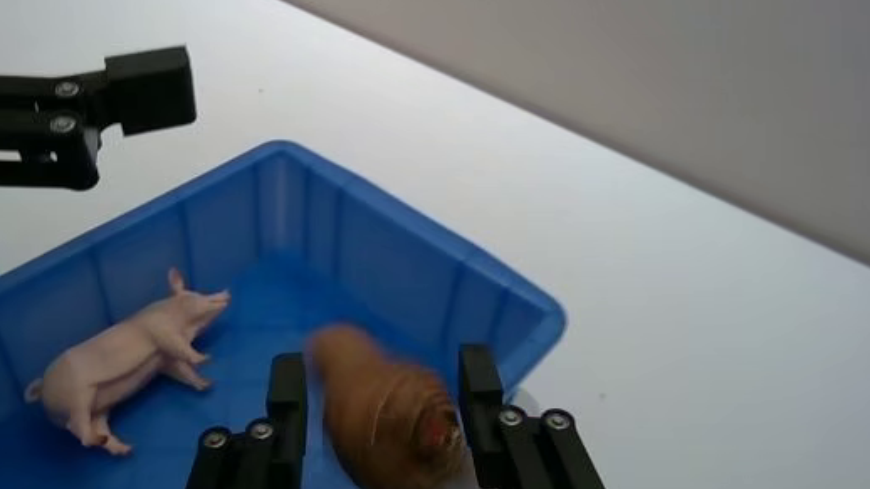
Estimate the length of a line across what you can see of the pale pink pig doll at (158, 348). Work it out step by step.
Physical size: about 9.3 cm
Edges: (65, 427), (227, 292)
Apparent size = sqrt((227 - 65)^2 + (427 - 292)^2) = 211 px
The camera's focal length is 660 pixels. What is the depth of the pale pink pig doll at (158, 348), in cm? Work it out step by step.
Depth = focal length * physical size / apparent size = 660 * 9.3 / 211 = 29.1 cm
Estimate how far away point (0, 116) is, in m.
0.135
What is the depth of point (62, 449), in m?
0.280
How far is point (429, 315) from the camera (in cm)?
32.5
